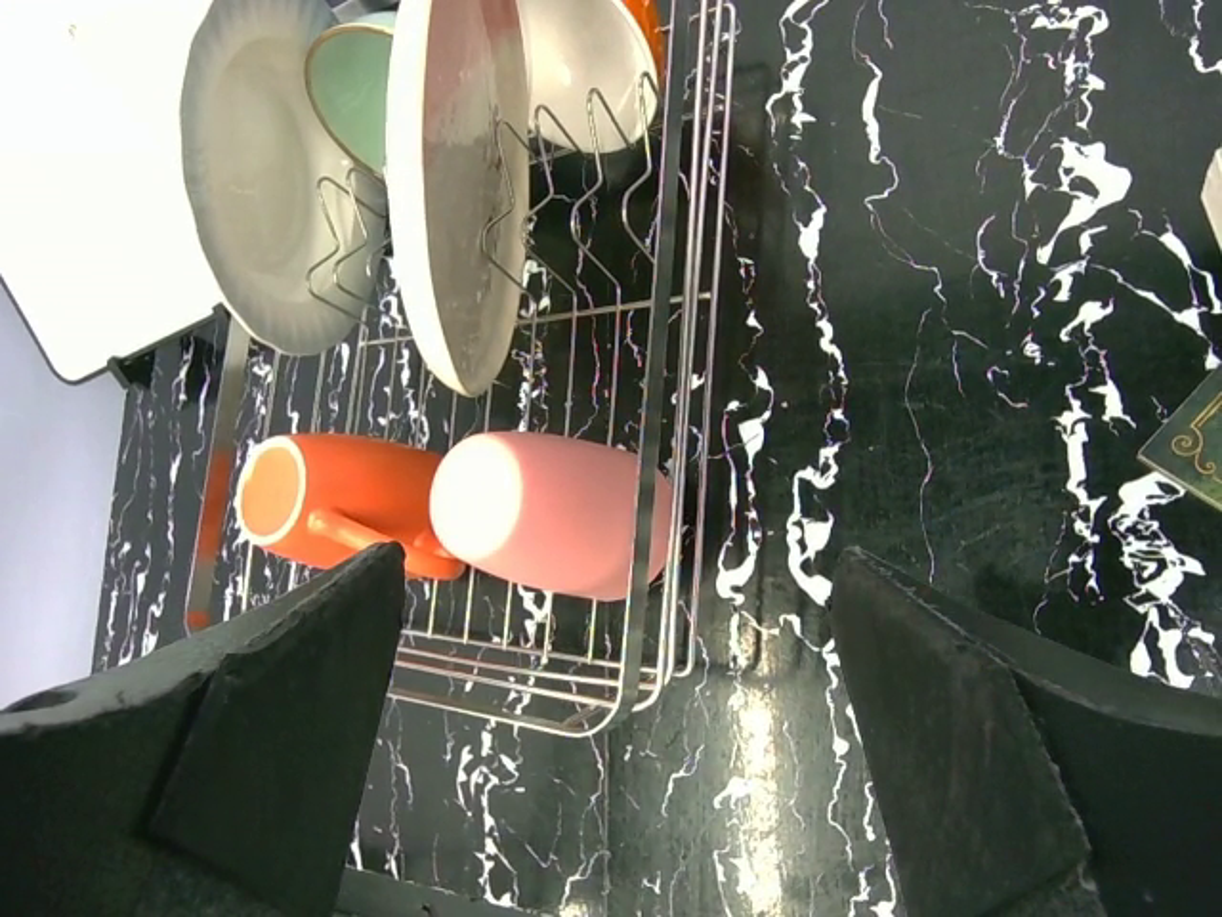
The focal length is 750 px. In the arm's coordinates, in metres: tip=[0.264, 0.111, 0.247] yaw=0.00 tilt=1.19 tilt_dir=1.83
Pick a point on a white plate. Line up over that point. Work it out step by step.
White plate: at (455, 56)
Where the gripper would land: (894, 612)
Error right in the picture ≈ -0.102 m
Error up in the picture ≈ 0.209 m
Picture right, in the arm's axes = (cos(yaw), sin(yaw)) = (cos(0.00), sin(0.00)) = (1.000, 0.000)
Picture up, in the arm's axes = (-sin(yaw), cos(yaw)) = (0.000, 1.000)
Move = error right * picture right + error up * picture up = -0.102 * (1.000, 0.000) + 0.209 * (0.000, 1.000) = (-0.102, 0.209) m
Target = tip + move = (0.264, 0.111) + (-0.102, 0.209) = (0.162, 0.320) m
Length of the move = sqrt((-0.102)^2 + 0.209^2) = 0.233 m
Lined up to begin with (within 0.02 m)? 0.233 >= 0.02, so no
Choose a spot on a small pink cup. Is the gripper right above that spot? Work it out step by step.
Small pink cup: at (537, 507)
Where the gripper would land: (894, 612)
Error right in the picture ≈ -0.105 m
Error up in the picture ≈ 0.040 m
Picture right, in the arm's axes = (cos(yaw), sin(yaw)) = (cos(0.00), sin(0.00)) = (1.000, 0.000)
Picture up, in the arm's axes = (-sin(yaw), cos(yaw)) = (0.000, 1.000)
Move = error right * picture right + error up * picture up = -0.105 * (1.000, 0.000) + 0.040 * (0.000, 1.000) = (-0.105, 0.040) m
Target = tip + move = (0.264, 0.111) + (-0.105, 0.040) = (0.159, 0.151) m
Length of the move = sqrt((-0.105)^2 + 0.040^2) = 0.112 m
Lined up (within 0.02 m)? 0.112 >= 0.02, so no
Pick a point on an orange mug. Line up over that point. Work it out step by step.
Orange mug: at (319, 495)
Where the gripper would land: (894, 612)
Error right in the picture ≈ -0.247 m
Error up in the picture ≈ 0.061 m
Picture right, in the arm's axes = (cos(yaw), sin(yaw)) = (cos(0.00), sin(0.00)) = (1.000, 0.000)
Picture up, in the arm's axes = (-sin(yaw), cos(yaw)) = (0.000, 1.000)
Move = error right * picture right + error up * picture up = -0.247 * (1.000, 0.000) + 0.061 * (0.000, 1.000) = (-0.247, 0.061) m
Target = tip + move = (0.264, 0.111) + (-0.247, 0.061) = (0.017, 0.172) m
Length of the move = sqrt((-0.247)^2 + 0.061^2) = 0.254 m
Lined up to begin with (within 0.02 m)? 0.254 >= 0.02, so no
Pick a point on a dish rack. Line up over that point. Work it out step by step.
Dish rack: at (608, 363)
Where the gripper would land: (894, 612)
Error right in the picture ≈ -0.150 m
Error up in the picture ≈ 0.151 m
Picture right, in the arm's axes = (cos(yaw), sin(yaw)) = (cos(0.00), sin(0.00)) = (1.000, 0.000)
Picture up, in the arm's axes = (-sin(yaw), cos(yaw)) = (0.000, 1.000)
Move = error right * picture right + error up * picture up = -0.150 * (1.000, 0.000) + 0.151 * (0.000, 1.000) = (-0.150, 0.151) m
Target = tip + move = (0.264, 0.111) + (-0.150, 0.151) = (0.114, 0.262) m
Length of the move = sqrt((-0.150)^2 + 0.151^2) = 0.213 m
Lined up to begin with (within 0.02 m)? 0.213 >= 0.02, so no
